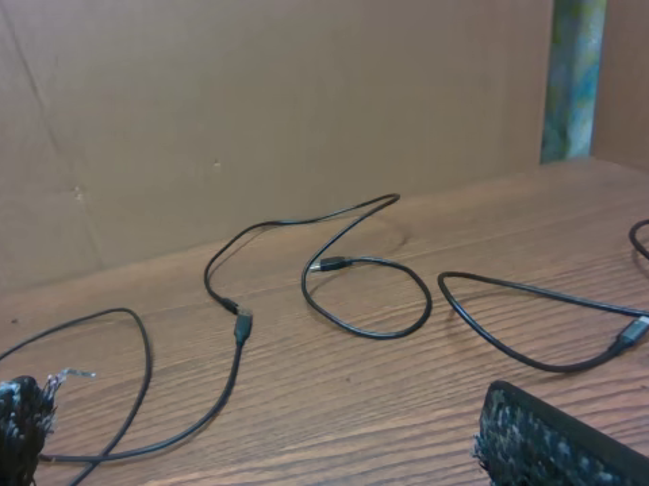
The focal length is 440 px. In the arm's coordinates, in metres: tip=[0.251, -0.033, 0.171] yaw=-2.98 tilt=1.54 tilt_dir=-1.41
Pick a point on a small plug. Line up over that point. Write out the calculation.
Small plug: pixel (330, 263)
Where the gripper would land: below the picture
Error right in the picture ≈ 0.031 m
Error up in the picture ≈ 0.373 m
Picture right, in the arm's axes = (cos(yaw), sin(yaw)) = (cos(-2.98), sin(-2.98)) = (-0.987, -0.161)
Picture up, in the arm's axes = (-sin(yaw), cos(yaw)) = (0.161, -0.987)
Move = error right × picture right + error up × picture up = 0.031 × (-0.987, -0.161) + 0.373 × (0.161, -0.987) = (0.029, -0.373) m
Goal = tip + move = (0.251, -0.033) + (0.029, -0.373) = (0.280, -0.406) m
Length of the move = √(0.029² + (-0.373)²) = 0.374 m
Lined up before moving (within 0.02 m)? 0.374 ≥ 0.02, so no
